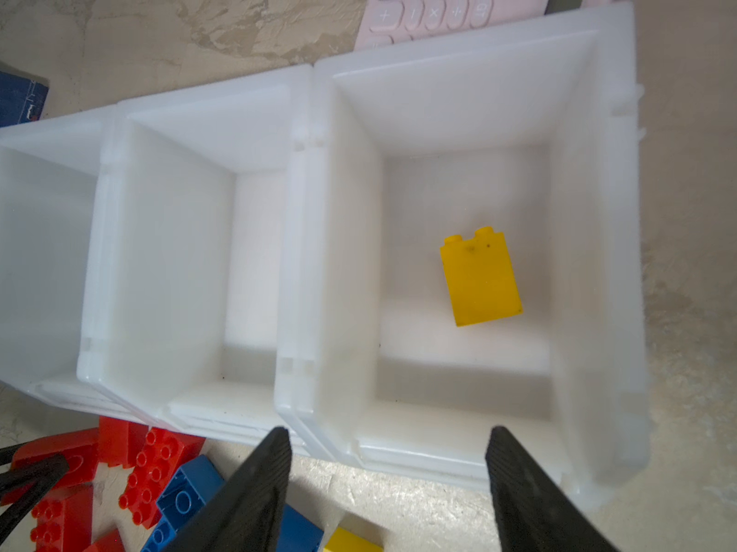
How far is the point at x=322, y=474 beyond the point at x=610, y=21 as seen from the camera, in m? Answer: 0.110 metres
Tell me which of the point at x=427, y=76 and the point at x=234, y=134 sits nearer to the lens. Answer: the point at x=427, y=76
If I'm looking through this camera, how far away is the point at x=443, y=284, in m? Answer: 0.185 metres
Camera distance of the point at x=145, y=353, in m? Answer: 0.185 metres
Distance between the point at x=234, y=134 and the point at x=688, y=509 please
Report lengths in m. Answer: 0.297 metres
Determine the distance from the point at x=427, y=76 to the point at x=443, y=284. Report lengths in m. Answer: 0.104 metres
